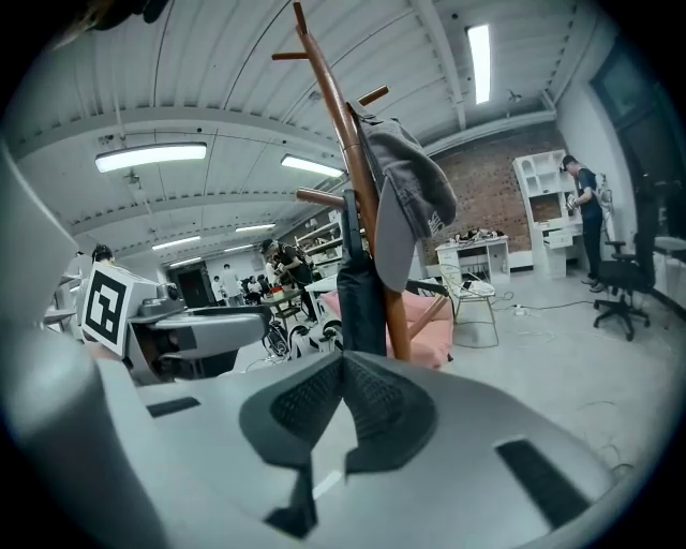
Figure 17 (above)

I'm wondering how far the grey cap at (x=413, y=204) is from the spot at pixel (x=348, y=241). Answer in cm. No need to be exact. 9
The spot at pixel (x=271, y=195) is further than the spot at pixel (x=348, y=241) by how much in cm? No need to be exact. 314
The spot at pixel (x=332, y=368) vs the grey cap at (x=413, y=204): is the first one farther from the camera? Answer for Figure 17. no
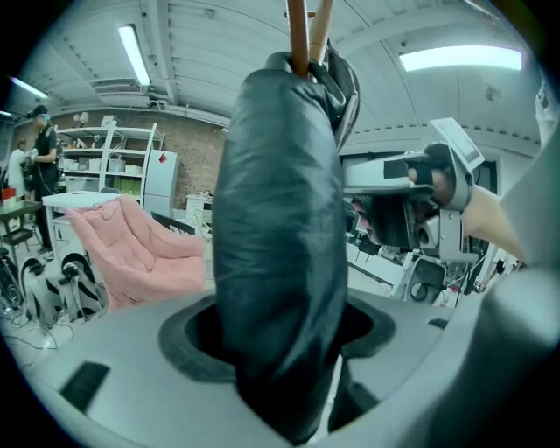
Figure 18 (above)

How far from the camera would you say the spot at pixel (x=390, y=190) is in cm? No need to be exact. 9
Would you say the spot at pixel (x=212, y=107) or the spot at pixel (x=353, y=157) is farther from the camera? spot at pixel (x=353, y=157)
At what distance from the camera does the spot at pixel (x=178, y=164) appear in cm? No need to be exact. 223
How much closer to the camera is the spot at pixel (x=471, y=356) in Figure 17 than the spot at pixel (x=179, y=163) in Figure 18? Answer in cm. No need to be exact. 124
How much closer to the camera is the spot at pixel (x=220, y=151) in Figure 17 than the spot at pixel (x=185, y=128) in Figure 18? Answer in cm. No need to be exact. 60
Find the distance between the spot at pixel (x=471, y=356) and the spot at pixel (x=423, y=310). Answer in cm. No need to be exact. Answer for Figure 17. 64
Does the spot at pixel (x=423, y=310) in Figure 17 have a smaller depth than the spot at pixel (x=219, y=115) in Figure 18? yes
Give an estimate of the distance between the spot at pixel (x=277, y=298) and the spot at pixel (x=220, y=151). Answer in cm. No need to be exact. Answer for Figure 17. 230
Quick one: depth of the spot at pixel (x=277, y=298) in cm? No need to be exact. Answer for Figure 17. 245
